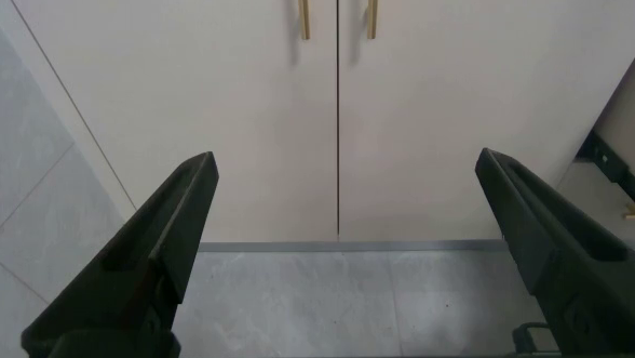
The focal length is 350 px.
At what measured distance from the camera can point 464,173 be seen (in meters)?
0.574

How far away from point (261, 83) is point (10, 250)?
1.263 feet

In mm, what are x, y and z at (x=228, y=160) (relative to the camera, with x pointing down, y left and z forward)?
(-29, 140, 562)

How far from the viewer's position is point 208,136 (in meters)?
0.530

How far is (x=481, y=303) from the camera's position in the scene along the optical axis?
0.723m

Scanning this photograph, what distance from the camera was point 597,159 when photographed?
20.28 inches

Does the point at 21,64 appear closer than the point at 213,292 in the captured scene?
Yes

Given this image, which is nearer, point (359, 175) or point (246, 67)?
point (246, 67)

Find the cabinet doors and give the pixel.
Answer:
(329, 107)

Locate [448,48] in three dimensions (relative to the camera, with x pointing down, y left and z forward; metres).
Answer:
(-0.159, -0.159, 0.427)

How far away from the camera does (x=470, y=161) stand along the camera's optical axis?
0.555 m

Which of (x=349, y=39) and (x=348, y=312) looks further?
(x=348, y=312)

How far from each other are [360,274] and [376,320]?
0.107m

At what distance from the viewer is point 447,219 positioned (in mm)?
656

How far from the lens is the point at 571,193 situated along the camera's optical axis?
1.956ft

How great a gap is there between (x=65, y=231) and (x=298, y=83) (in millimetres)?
414

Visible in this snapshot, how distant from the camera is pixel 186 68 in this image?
0.452 meters

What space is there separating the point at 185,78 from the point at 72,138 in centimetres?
22.0
